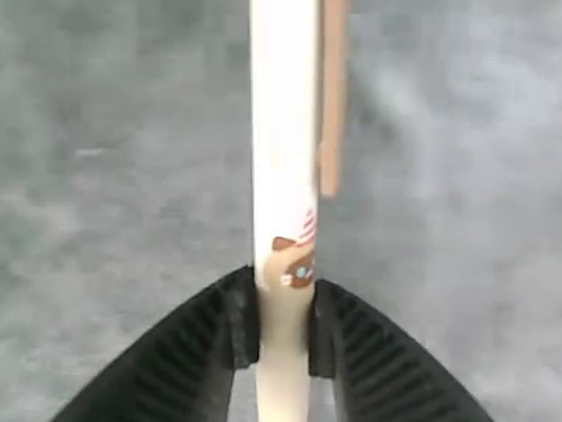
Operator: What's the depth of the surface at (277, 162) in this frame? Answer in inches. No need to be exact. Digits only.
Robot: 4
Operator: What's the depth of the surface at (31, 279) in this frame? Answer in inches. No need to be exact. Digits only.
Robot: 6
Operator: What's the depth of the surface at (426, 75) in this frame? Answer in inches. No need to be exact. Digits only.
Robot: 5
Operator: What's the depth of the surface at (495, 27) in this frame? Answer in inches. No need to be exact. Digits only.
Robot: 4
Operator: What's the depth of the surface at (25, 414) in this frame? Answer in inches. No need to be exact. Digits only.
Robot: 7
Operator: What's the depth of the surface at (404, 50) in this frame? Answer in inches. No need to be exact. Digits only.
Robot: 4
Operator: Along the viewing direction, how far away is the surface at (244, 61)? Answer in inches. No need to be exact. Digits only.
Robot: 5
